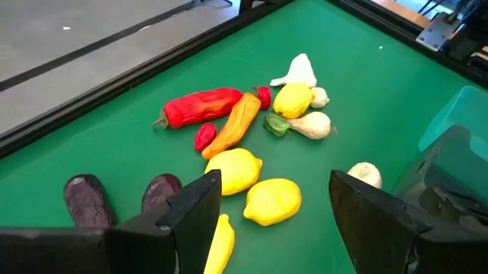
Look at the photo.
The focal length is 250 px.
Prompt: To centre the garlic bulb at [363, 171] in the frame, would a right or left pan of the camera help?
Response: right

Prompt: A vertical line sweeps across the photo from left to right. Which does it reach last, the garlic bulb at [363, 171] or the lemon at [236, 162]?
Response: the garlic bulb

